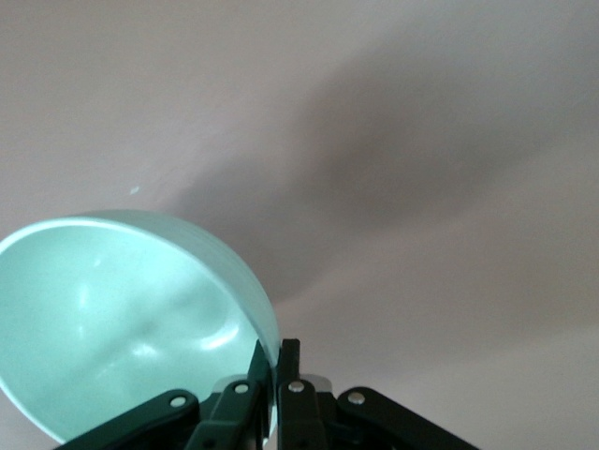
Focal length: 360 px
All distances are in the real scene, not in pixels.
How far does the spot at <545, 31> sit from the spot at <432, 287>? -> about 19.6 cm
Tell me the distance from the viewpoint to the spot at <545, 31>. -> about 21.4 cm
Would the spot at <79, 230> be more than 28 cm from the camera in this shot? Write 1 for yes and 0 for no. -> 0
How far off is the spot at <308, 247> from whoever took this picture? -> about 31.8 cm
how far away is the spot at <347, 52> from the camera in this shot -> about 24.0 cm
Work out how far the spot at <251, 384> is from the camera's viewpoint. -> about 11.8 cm
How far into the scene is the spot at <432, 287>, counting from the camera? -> about 30.9 cm
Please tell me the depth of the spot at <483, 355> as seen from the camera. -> about 33.0 cm
